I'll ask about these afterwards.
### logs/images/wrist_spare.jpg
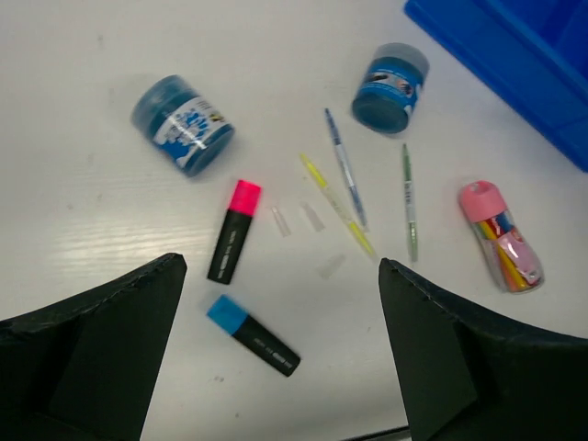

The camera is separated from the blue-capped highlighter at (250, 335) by 0.348 m.
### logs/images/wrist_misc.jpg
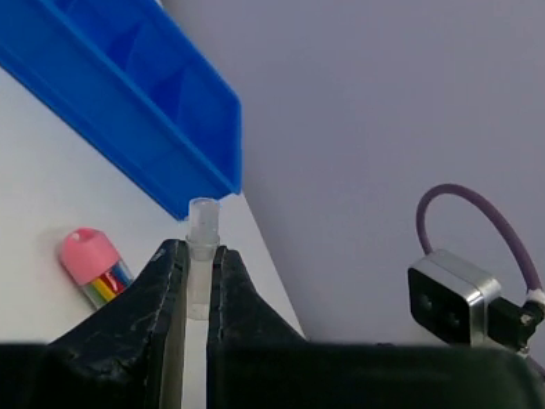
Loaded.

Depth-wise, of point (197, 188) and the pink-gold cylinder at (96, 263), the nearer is the pink-gold cylinder at (96, 263).
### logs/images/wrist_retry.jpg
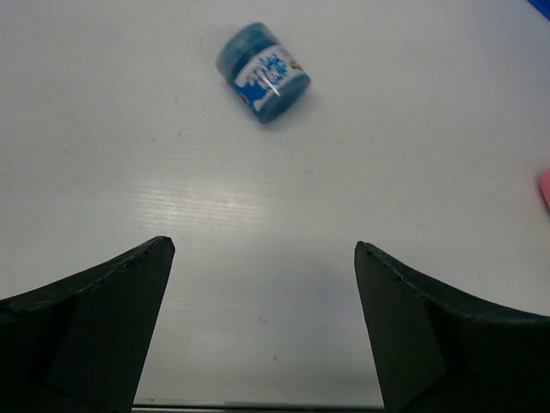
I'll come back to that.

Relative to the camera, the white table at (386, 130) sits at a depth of 0.366 m.
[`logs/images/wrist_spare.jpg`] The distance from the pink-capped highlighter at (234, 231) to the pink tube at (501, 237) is 0.293 m.
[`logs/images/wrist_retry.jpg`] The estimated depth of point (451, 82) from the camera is 0.374 m.
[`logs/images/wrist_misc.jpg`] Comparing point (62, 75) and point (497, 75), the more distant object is point (497, 75).
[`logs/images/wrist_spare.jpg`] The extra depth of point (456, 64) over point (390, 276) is 0.321 m.
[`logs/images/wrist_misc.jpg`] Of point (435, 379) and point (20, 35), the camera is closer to point (435, 379).
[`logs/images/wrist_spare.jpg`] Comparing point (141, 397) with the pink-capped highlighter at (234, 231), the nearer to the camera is point (141, 397).
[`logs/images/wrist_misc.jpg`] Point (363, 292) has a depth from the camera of 0.803 m.
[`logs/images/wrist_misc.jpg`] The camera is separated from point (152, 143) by 0.553 m.
